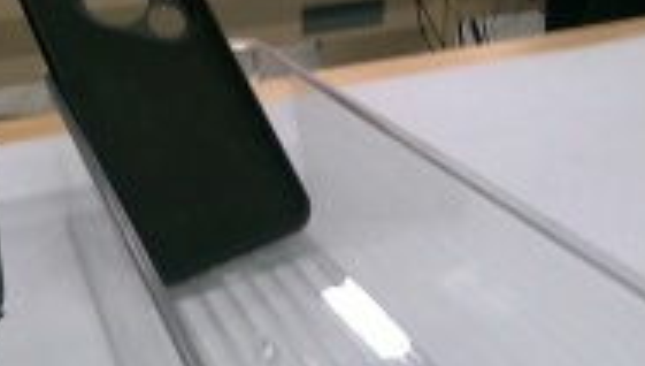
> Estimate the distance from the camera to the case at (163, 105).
Approximately 0.313 metres.
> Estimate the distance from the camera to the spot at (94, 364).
Approximately 0.257 metres.
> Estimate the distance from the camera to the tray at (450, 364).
Approximately 0.245 metres.
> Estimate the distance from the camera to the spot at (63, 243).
Approximately 0.326 metres.
